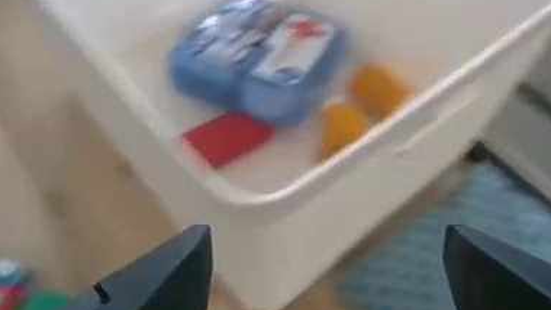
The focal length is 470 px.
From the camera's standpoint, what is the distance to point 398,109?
456 millimetres

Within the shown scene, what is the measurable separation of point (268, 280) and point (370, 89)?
10.32 inches

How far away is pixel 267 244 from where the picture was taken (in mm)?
222

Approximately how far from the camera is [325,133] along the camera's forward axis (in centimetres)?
42.0

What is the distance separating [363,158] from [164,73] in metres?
0.345

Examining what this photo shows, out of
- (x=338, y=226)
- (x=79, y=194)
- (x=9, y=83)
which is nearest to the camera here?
(x=338, y=226)

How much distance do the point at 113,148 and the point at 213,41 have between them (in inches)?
5.57

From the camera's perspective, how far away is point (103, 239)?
406 millimetres

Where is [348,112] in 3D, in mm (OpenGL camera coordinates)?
(64, 37, -409)

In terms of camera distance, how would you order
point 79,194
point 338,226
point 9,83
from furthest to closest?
point 9,83 > point 79,194 > point 338,226

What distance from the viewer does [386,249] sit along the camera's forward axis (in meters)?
0.363

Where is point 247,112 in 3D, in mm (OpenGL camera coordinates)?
(-25, 39, -436)

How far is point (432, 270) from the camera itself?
352 millimetres

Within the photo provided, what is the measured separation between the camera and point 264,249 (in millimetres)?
227

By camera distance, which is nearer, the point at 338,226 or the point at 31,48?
the point at 338,226

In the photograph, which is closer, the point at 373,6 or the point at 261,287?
the point at 261,287

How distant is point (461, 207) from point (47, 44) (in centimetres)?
47.9

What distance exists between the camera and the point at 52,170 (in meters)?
0.448

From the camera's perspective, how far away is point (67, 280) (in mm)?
384

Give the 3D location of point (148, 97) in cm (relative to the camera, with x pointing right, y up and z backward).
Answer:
(-13.0, 5.9, -49.4)

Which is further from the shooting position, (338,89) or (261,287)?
(338,89)

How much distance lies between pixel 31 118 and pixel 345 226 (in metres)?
0.356

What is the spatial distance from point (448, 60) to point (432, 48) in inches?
0.77
